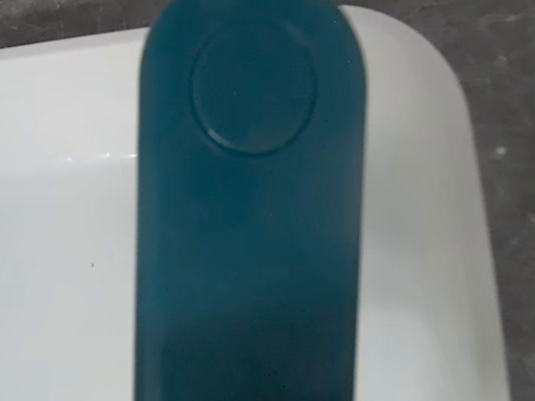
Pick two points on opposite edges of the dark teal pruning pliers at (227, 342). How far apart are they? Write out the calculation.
Real size ≈ 3.0 cm
Edges: (134, 340), (355, 345)
Size in the image = √((355 - 134)² + (345 - 340)²) = 221 px
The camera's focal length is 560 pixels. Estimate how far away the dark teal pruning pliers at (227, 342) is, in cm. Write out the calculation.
Distance from the camera = focal length × real size / size in the image = 560 × 3.0 / 221 = 7.6 cm
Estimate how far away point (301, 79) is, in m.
0.072
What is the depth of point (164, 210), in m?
0.073
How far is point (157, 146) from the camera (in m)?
0.074
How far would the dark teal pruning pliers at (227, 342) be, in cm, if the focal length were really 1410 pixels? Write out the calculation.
Distance from the camera = focal length × real size / size in the image = 1410 × 3.0 / 221 = 19.1 cm
